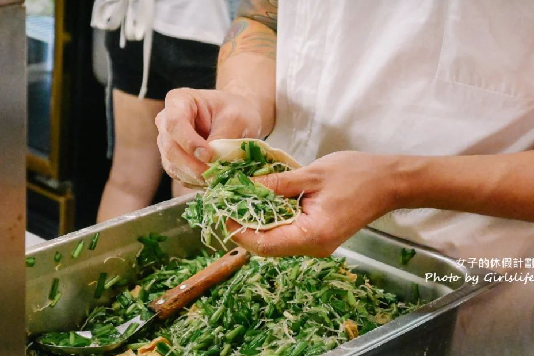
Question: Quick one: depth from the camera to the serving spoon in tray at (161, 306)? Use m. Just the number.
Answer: 1.21

